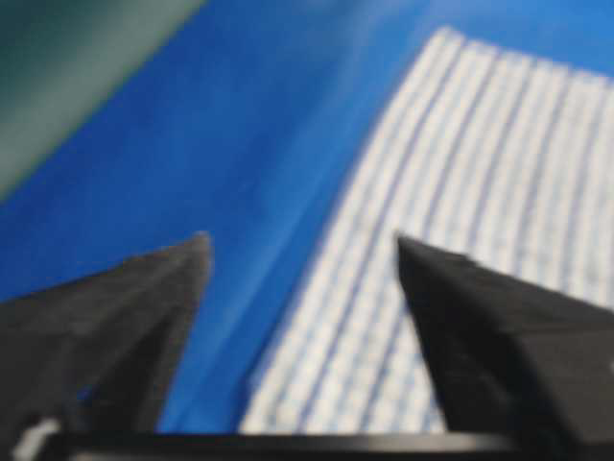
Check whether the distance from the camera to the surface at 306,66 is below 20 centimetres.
no
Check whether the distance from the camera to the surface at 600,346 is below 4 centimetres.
no
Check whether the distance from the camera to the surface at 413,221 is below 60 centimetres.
yes
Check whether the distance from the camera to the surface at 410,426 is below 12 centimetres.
no
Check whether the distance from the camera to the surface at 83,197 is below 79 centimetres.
yes
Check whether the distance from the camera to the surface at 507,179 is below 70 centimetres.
yes
